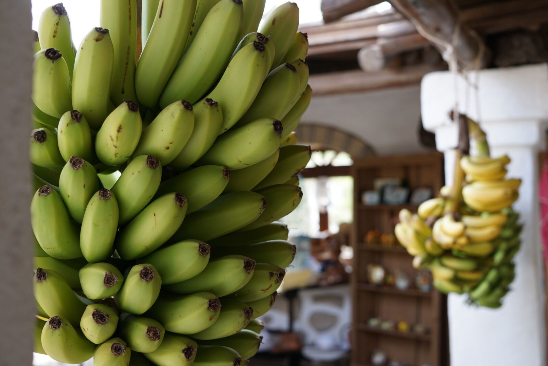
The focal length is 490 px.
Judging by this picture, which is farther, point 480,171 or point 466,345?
point 466,345

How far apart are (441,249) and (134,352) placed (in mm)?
1258

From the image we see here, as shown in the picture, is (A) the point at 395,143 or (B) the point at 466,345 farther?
(A) the point at 395,143

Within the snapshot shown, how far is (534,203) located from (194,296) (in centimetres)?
194

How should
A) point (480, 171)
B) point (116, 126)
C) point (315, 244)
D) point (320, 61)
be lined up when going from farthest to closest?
point (315, 244), point (320, 61), point (480, 171), point (116, 126)

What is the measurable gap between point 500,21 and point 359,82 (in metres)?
0.97

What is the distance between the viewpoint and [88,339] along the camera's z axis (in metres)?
0.46

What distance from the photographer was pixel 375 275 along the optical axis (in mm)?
3695

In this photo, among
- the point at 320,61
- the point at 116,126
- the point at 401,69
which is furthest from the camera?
the point at 320,61

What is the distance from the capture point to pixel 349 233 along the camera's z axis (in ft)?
15.1

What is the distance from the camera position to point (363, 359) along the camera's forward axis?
370 centimetres

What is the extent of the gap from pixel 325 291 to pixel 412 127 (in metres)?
1.49

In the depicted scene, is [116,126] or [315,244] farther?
[315,244]

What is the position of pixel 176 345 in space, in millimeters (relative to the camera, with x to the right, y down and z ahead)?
(-92, 154, 461)

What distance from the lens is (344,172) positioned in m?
4.25

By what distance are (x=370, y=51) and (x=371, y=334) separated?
8.03ft

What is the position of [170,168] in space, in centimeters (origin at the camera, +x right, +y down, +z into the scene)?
(-11, -2, 52)

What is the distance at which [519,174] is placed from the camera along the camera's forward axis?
2025 mm

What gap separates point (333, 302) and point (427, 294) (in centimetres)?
85

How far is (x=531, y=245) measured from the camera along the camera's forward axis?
2.02 metres

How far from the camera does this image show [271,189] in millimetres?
592

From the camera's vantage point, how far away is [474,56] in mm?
1883

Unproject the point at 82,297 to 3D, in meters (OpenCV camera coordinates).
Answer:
(-0.20, 0.12, 0.50)
